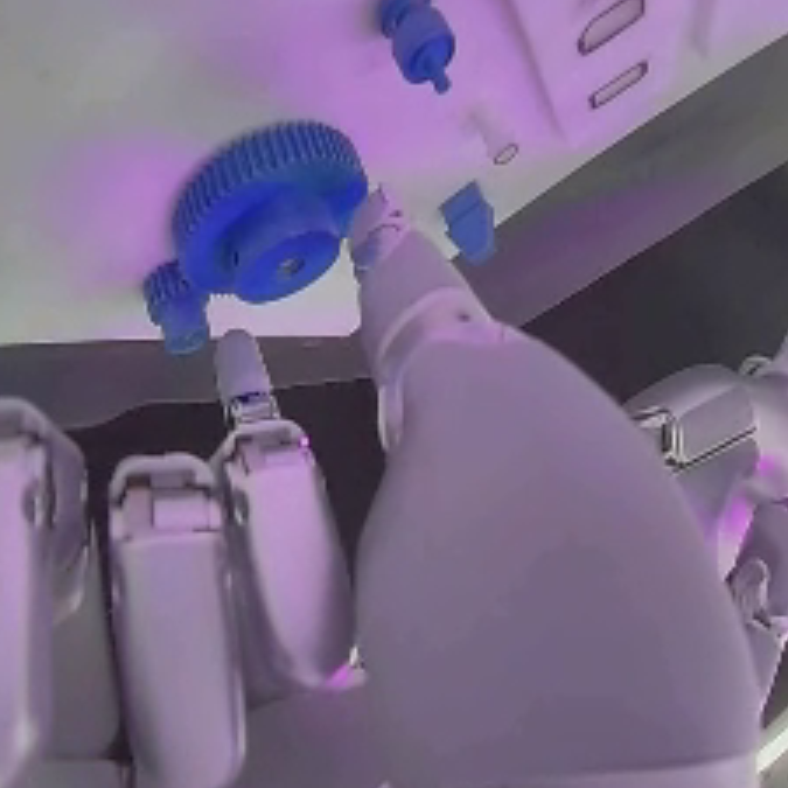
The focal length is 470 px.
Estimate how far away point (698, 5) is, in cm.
12.2
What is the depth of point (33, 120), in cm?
7.2
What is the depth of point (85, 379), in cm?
17.9
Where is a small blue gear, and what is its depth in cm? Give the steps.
Position in the image: (271, 211)
Edges: (196, 287), (344, 138)
Size in pixels = sqrt((344 - 196)**2 + (287 - 138)**2) = 210 px
True size ~ 5.5 cm
Distance = focal length * true size / size in pixels = 470 * 5.5 / 210 = 12.3 cm
